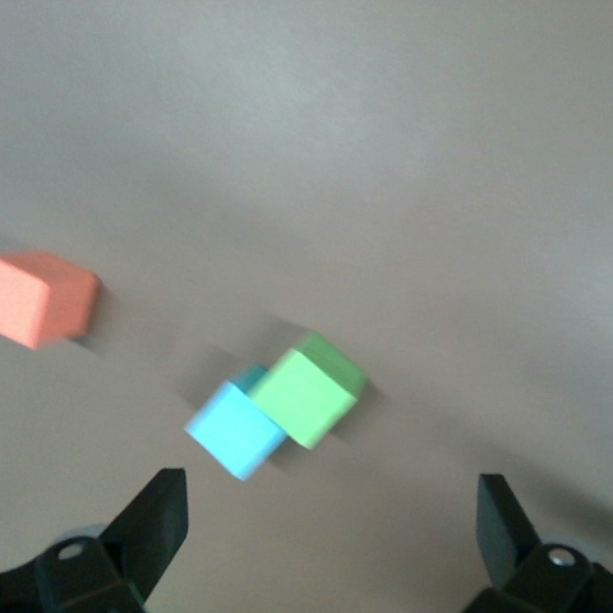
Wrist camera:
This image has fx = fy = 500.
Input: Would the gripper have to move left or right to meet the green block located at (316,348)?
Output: left
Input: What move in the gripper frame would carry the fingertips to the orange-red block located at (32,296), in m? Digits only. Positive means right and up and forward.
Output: (-0.261, 0.053, 0.242)
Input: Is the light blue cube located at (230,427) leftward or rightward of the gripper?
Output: left
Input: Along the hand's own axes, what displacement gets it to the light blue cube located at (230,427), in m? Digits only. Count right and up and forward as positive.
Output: (-0.098, -0.052, 0.232)
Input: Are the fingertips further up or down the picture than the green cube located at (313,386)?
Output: Down
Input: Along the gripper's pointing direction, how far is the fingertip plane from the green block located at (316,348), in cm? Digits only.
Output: 24.4
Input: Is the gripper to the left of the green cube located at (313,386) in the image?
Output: No
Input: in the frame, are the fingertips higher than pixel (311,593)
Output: Yes
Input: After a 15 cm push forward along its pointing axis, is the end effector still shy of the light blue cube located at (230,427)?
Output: Yes
